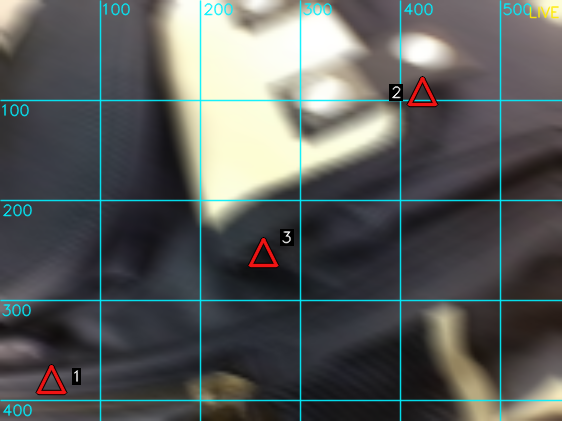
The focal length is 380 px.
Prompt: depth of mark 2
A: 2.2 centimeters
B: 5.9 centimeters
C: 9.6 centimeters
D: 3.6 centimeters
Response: C

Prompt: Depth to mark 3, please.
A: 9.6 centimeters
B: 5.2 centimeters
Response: A

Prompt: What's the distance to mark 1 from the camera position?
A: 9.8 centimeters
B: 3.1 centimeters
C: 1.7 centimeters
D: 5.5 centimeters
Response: A

